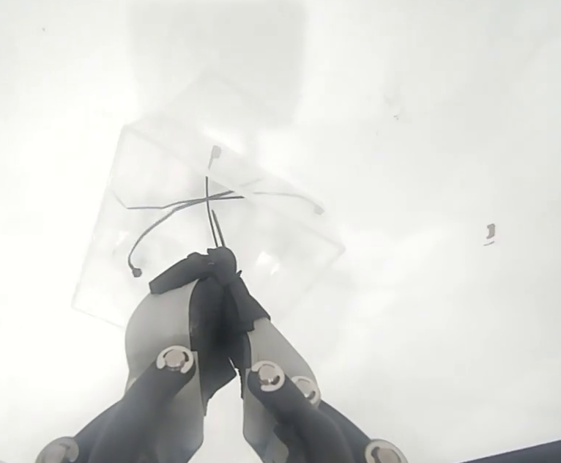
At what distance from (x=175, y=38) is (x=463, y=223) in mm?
154

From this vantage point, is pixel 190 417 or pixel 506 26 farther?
pixel 506 26

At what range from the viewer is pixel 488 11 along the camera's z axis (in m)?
0.146

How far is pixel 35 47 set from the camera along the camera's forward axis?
13.6cm

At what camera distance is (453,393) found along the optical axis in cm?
23.5

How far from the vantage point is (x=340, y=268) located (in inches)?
7.42

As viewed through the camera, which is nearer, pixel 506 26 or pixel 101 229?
pixel 506 26

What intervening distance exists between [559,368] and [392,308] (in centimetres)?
11.9

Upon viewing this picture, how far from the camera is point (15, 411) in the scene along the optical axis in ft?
0.778

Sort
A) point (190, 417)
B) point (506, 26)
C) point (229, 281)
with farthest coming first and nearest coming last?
point (506, 26) → point (229, 281) → point (190, 417)

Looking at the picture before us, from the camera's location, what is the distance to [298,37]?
143 millimetres

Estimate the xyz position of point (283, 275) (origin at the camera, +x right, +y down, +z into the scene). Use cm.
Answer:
(0.0, 2.7, 18.9)

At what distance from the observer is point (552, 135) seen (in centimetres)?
16.5

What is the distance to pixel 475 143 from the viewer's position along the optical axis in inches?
6.49

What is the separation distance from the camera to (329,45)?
0.476 ft

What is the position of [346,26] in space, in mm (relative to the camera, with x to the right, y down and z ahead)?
(21, -73, 143)

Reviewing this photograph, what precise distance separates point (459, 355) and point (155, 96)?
229 millimetres

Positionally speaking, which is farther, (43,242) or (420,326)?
(420,326)

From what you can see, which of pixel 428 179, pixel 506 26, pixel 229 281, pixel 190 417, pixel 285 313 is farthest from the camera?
pixel 285 313

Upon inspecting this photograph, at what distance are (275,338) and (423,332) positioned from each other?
0.460 feet

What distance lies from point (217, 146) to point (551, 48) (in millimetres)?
128

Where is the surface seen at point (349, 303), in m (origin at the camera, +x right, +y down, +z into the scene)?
(0.039, 0.045, 0.199)

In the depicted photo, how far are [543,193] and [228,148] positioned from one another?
14.4 cm
